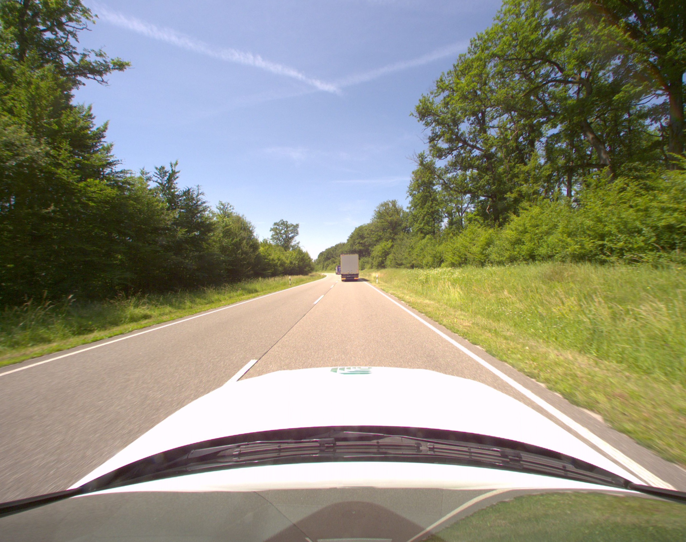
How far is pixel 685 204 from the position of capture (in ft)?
23.4

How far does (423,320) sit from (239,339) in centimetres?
504

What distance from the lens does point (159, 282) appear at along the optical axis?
17.6 m

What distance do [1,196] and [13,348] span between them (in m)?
6.23

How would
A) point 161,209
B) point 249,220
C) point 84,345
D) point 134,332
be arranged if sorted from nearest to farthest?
point 84,345
point 134,332
point 161,209
point 249,220

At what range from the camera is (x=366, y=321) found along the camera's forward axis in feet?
25.4

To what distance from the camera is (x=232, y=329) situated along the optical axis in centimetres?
695

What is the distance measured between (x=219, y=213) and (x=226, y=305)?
1756cm

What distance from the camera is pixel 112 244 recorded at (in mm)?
12222

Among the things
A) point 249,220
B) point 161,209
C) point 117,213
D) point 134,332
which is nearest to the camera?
point 134,332

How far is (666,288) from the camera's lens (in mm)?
6046

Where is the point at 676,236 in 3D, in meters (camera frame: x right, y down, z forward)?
(9.37, -0.94, 7.33)

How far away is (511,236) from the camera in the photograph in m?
14.9

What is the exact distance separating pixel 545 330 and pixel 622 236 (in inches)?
237

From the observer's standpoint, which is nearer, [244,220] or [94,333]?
[94,333]

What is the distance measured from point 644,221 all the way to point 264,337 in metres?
12.4

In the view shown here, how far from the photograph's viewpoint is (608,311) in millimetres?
5948

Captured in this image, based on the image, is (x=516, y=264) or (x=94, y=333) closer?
(x=94, y=333)

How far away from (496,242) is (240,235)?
25.5 meters

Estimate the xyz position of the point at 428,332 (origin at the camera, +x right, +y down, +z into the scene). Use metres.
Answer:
(1.92, 1.48, 6.12)

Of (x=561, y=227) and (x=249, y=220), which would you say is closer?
(x=561, y=227)

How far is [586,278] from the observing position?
27.5 feet

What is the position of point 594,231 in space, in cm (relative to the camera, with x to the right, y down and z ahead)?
(967, -149, 1007)
